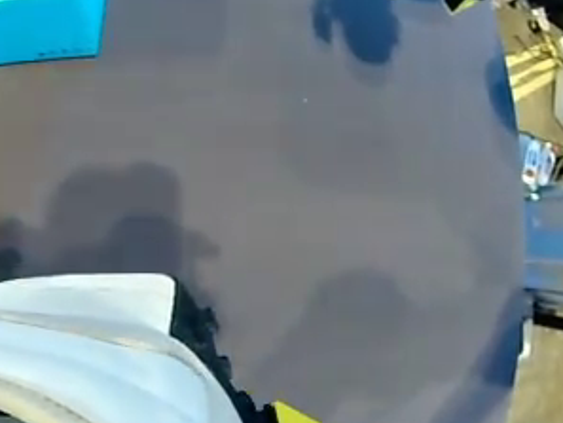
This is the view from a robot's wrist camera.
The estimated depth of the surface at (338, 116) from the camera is 0.487 metres.
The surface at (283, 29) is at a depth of 0.474 metres.
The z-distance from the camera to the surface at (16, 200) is 0.361 metres.
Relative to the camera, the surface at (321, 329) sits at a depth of 0.458 metres.
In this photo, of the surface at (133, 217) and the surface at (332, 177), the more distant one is the surface at (332, 177).
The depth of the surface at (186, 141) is 0.426 metres.
